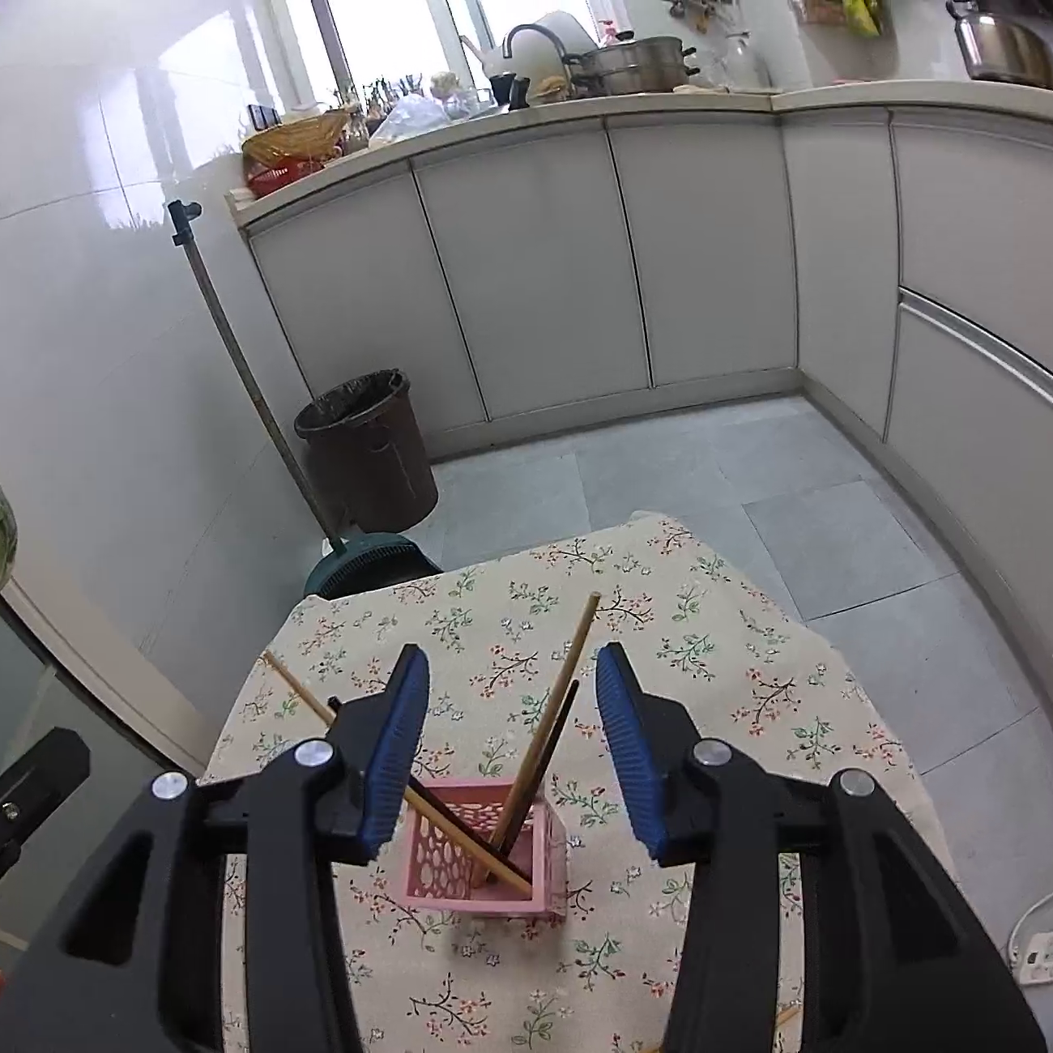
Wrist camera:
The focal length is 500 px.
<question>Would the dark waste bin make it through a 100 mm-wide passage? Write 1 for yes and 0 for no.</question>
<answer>0</answer>
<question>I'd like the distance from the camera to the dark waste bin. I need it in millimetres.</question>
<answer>907 mm</answer>
